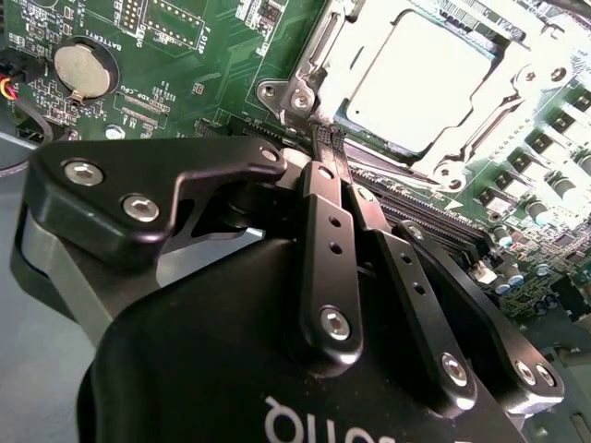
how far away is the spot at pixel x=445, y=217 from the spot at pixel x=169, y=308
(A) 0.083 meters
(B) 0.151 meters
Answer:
B
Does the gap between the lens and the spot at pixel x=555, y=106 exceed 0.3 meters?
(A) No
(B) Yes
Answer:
A
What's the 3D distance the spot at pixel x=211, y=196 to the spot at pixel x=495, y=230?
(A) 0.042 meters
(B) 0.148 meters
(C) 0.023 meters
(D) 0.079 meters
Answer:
B
